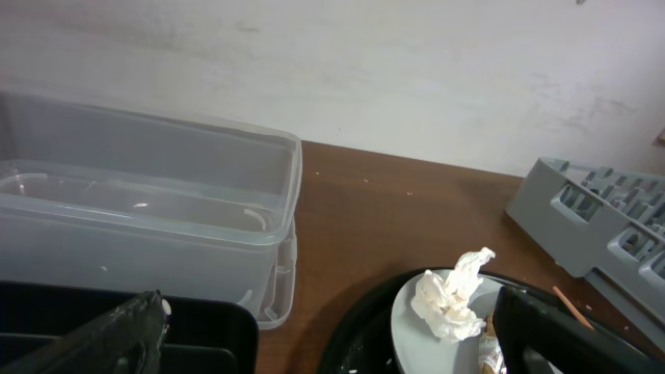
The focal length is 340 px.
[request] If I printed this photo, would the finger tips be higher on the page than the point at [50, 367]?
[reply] yes
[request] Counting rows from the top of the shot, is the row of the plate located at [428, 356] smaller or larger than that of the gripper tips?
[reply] larger
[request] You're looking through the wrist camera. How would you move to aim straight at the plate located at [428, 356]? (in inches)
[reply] right 3.2, down 7.1
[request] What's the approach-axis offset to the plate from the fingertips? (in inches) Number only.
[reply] 4.7
